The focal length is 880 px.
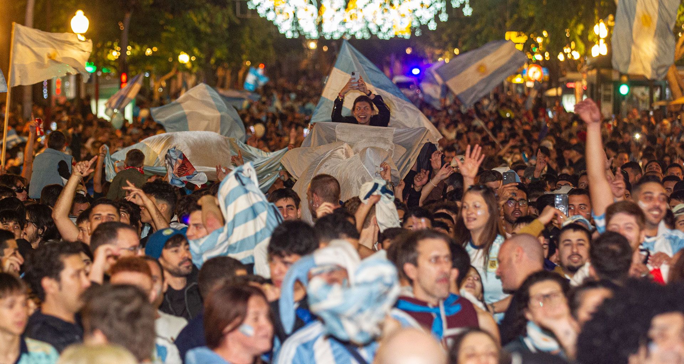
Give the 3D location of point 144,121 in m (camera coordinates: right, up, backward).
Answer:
(-5.23, 1.60, -23.27)

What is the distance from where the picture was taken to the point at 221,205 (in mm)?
6570

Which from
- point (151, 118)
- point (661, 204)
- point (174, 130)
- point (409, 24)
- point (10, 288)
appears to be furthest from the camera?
point (409, 24)

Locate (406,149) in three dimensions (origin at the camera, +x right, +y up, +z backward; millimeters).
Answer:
(833, 416, -11305)

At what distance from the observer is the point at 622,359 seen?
13.1 feet

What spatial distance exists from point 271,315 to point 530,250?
213 cm

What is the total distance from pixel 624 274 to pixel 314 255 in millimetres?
2194

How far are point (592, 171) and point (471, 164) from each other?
3.88ft

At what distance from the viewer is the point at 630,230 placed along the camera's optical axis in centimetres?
607

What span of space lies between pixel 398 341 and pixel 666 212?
437 cm

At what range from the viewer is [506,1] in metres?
39.8

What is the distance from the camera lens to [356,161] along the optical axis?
10023 mm

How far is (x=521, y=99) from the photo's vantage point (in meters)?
44.9

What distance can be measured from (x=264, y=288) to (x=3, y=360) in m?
1.47

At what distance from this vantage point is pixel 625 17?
35.7 ft

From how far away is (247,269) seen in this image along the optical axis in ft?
20.2

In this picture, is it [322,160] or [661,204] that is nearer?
[661,204]

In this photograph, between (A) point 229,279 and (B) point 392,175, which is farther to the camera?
(B) point 392,175

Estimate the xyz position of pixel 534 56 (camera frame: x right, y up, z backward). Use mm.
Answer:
(8364, 5455, -38094)

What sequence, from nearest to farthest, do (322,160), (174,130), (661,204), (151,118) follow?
(661,204)
(322,160)
(174,130)
(151,118)

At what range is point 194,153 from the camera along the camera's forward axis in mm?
12391

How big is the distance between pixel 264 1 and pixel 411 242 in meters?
38.5

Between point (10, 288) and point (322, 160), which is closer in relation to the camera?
point (10, 288)
